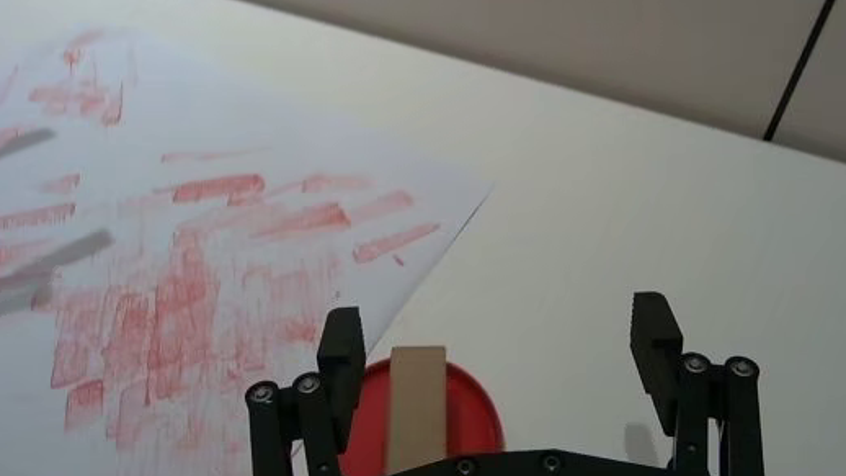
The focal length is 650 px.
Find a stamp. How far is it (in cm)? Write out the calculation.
Pixel: (418, 404)
Endpoints: (389, 410), (445, 410)
Apparent size = 445 - 389 = 56 px
Physical size ≈ 1.9 cm
Depth = focal length × physical size / apparent size = 650 × 1.9 / 56 = 22.1 cm
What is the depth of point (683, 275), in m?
0.292
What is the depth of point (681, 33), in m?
0.337
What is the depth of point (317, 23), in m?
0.429
